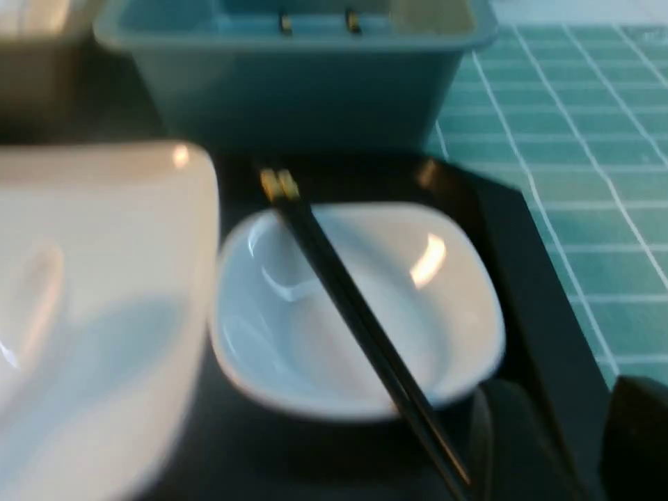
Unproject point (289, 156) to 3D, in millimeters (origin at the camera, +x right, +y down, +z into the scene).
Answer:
(-28, -60, 404)

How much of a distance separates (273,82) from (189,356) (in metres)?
0.175

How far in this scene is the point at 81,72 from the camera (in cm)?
39.0

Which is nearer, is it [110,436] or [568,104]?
[110,436]

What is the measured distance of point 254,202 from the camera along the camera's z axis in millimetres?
378

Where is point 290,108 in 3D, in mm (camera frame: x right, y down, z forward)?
(-26, -86, 382)

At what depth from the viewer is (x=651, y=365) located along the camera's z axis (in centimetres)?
28.9

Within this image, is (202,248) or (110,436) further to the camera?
(202,248)

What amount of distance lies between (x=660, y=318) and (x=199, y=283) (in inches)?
8.91

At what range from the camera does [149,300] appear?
309 mm

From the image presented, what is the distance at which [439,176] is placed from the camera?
38.3 centimetres

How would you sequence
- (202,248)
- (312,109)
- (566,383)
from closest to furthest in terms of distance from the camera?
(566,383), (202,248), (312,109)

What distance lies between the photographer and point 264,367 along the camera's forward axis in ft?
0.862

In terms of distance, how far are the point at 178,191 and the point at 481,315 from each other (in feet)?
0.616

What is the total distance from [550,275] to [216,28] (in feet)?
1.357

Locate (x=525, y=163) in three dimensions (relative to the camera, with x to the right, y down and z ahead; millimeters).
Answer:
(126, -58, 418)

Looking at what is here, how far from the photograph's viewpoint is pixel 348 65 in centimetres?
35.7

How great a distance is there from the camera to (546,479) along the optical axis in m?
0.078

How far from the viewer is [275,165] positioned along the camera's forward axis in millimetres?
398

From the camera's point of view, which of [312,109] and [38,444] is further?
[312,109]

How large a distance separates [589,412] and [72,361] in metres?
0.217

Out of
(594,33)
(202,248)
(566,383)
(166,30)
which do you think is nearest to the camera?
(566,383)
